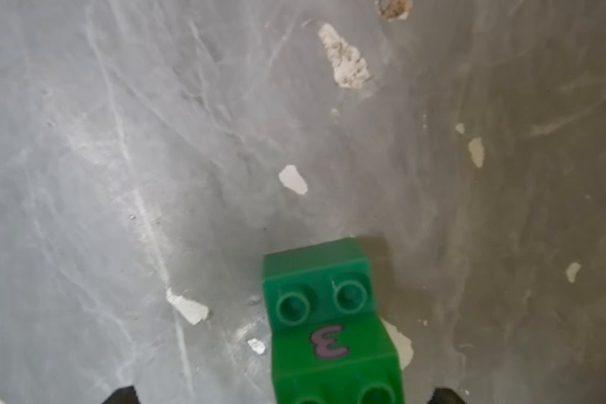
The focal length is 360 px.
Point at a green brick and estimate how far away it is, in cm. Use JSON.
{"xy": [335, 370], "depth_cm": 8.9}
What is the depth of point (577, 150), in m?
0.118
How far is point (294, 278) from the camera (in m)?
0.105
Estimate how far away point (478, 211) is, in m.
0.121
